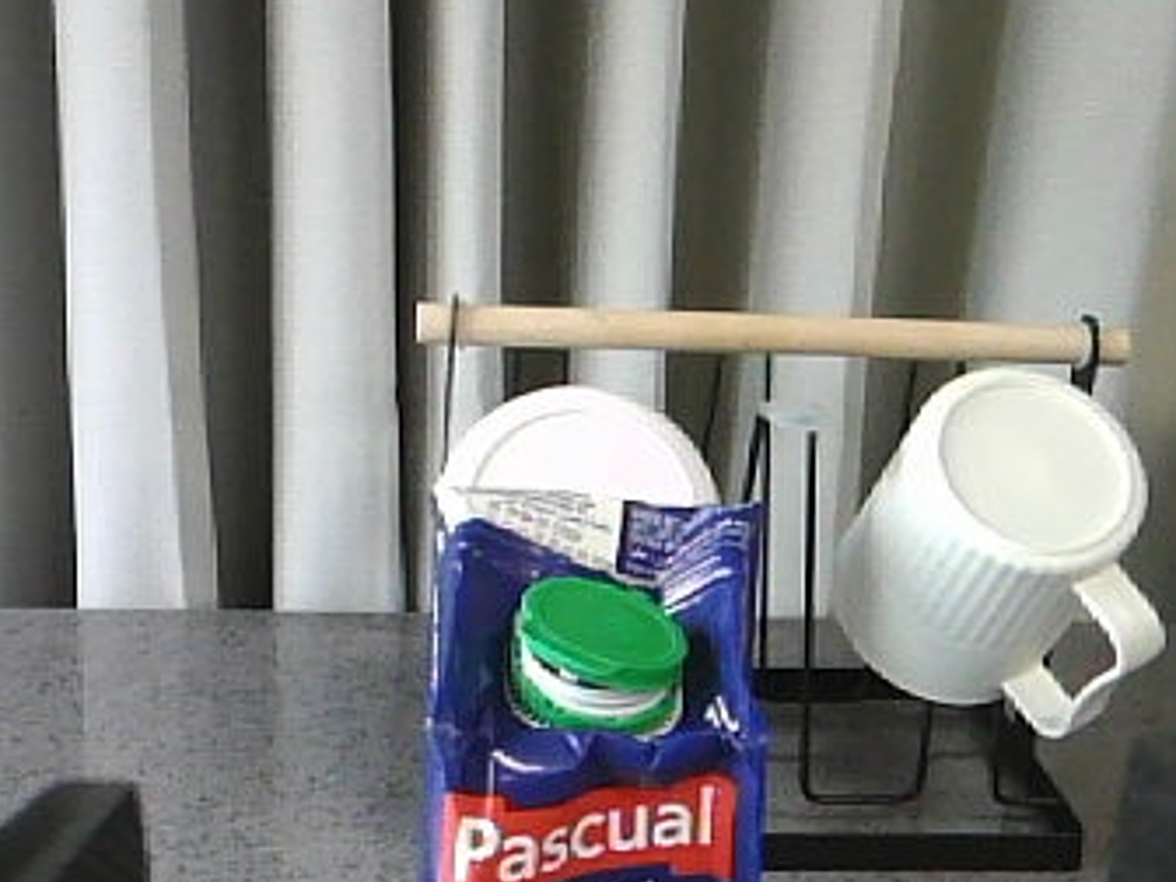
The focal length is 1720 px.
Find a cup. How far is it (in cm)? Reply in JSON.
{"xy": [1002, 512], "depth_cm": 53.1}
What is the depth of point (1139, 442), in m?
0.821
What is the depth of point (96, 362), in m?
0.720
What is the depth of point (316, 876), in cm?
56.5
